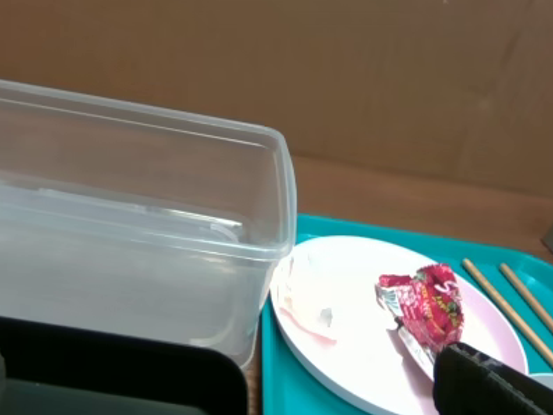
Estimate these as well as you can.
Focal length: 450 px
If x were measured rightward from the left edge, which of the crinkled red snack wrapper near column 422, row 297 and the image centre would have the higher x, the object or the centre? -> the object
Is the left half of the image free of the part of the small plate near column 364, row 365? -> yes
